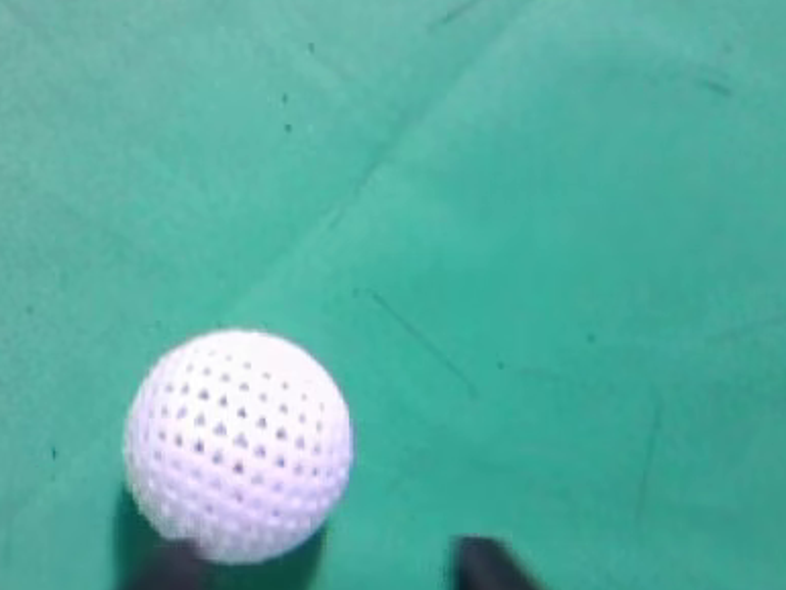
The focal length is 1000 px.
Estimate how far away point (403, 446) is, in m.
0.200
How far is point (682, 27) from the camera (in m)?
0.207
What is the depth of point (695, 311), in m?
0.206
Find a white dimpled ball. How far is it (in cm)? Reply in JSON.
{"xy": [237, 425], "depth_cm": 15.4}
